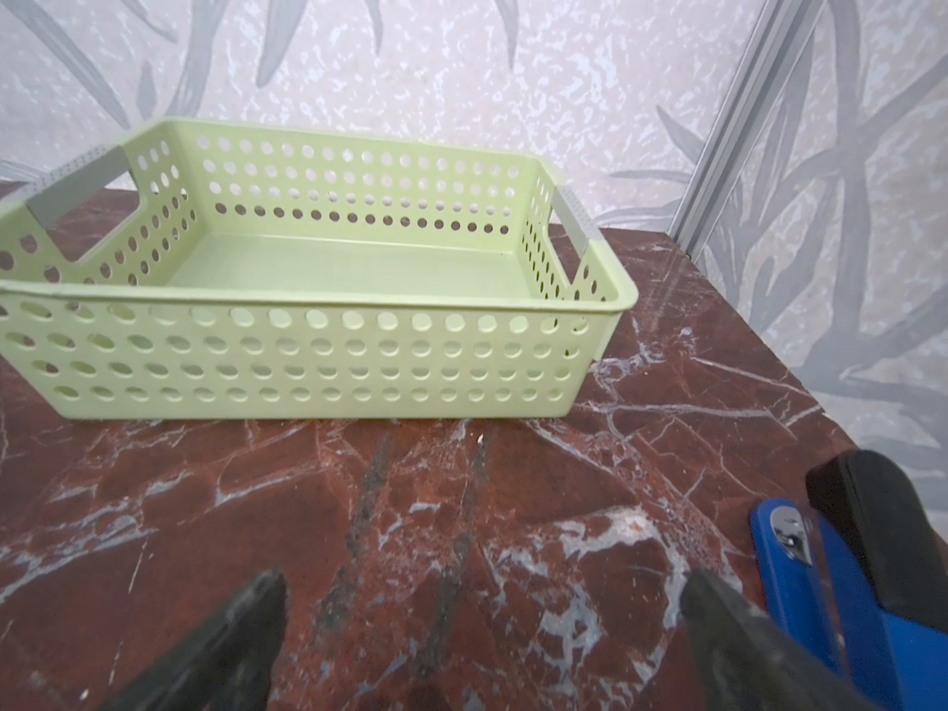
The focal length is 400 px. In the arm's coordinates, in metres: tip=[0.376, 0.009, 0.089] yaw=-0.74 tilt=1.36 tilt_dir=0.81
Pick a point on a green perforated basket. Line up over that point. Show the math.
Green perforated basket: pixel (322, 275)
Going straight down, the gripper lands at: (452, 692)
Gap right in the image ~ -0.113 m
Gap up in the image ~ 0.241 m
Image right, in the arm's axes = (cos(yaw), sin(yaw)) = (cos(-0.74), sin(-0.74)) = (0.738, -0.674)
Image up, in the arm's axes = (-sin(yaw), cos(yaw)) = (0.674, 0.738)
Move = gap right * image right + gap up * image up = -0.113 * (0.738, -0.674) + 0.241 * (0.674, 0.738) = (0.079, 0.254) m
New position = tip + move = (0.376, 0.009) + (0.079, 0.254) = (0.455, 0.263) m
Distance to move = sqrt(0.079**2 + 0.254**2) = 0.266 m
Lined up before moving (within 0.02 m)? 0.266 >= 0.02, so no
